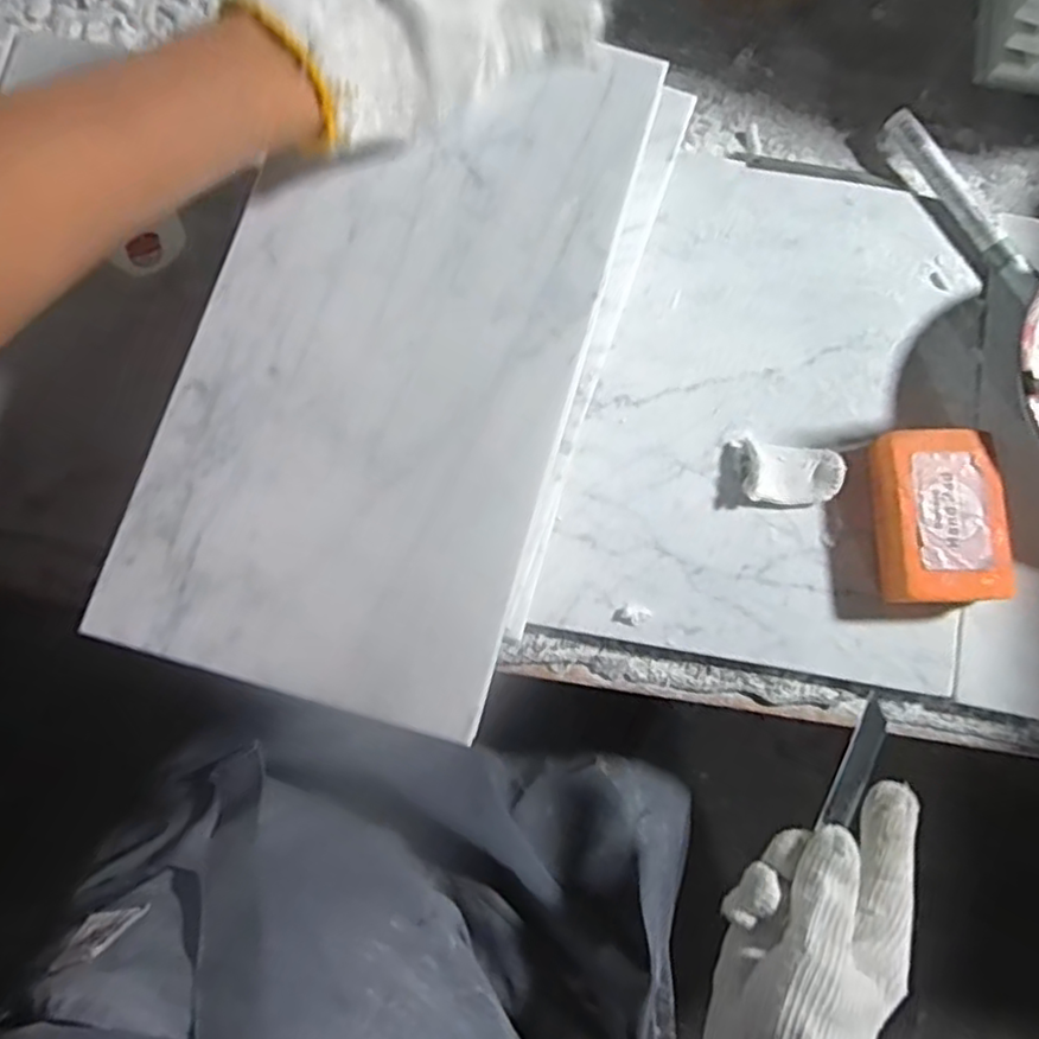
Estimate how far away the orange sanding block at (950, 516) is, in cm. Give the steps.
Endpoints: (941, 429), (941, 605)
Real size: about 9.7 cm
Size in pixels = 605 - 429 = 176 px
Focal length: about 750 px
Depth = focal length * real size / size in pixels = 750 * 9.7 / 176 = 41.3 cm
